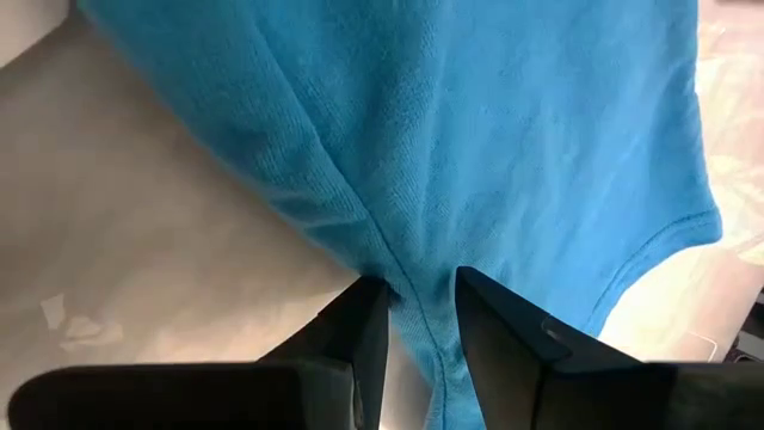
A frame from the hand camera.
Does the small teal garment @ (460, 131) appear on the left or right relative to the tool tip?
right
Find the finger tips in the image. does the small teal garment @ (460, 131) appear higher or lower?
higher
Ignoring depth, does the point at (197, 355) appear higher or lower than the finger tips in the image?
lower
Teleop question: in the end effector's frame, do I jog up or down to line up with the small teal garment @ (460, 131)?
up
